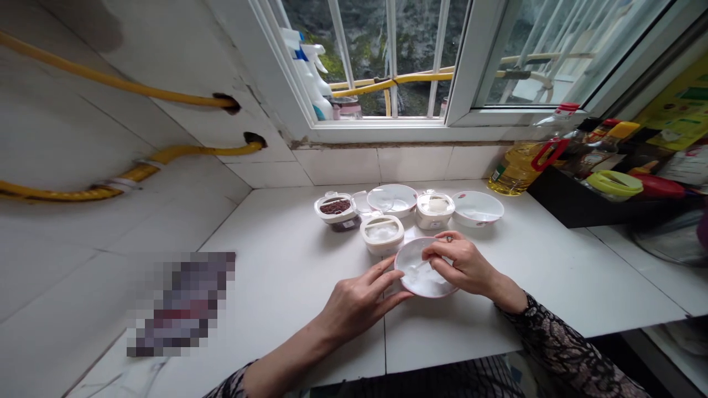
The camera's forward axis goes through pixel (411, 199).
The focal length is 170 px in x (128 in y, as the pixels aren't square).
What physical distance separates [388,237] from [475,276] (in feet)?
0.506

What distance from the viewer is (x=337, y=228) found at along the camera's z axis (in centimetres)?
36.9

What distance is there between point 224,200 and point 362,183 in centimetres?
33.7

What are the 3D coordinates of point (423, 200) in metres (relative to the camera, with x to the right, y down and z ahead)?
(0.025, 0.002, 0.363)

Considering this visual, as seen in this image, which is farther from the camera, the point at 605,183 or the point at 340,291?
the point at 605,183

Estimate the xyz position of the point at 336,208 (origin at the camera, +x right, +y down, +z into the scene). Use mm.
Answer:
(-150, 21, 342)

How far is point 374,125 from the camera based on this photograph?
0.433 metres

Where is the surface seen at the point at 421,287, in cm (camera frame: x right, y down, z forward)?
(1.5, 18.4, 27.4)

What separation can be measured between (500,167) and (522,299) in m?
0.409

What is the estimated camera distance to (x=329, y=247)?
1.185ft

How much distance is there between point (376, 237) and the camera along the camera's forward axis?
11.92 inches

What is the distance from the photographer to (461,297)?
28.7 centimetres

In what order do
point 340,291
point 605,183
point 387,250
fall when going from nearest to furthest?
point 340,291, point 387,250, point 605,183

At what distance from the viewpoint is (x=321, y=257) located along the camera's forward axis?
0.352 m

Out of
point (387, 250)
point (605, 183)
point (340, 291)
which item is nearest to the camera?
point (340, 291)

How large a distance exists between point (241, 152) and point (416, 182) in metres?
0.427

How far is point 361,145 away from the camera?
431 millimetres

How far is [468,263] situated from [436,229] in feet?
0.557

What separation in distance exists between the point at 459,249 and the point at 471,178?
410 millimetres

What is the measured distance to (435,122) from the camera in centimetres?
45.2

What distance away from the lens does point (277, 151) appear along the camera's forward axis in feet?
1.352
